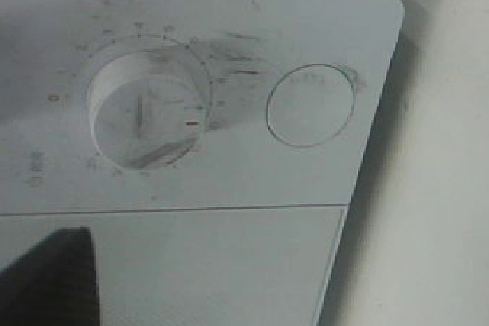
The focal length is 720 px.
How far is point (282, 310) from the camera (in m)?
0.32
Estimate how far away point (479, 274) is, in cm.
24.6
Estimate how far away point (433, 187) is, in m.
0.27
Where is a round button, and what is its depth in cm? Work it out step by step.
Pixel: (311, 106)
Edge pixels: (267, 105), (353, 105)
Size in the image = 353 - 267 = 86 px
Physical size ≈ 3.4 cm
Depth = focal length * physical size / size in the image = 720 * 3.4 / 86 = 28.5 cm
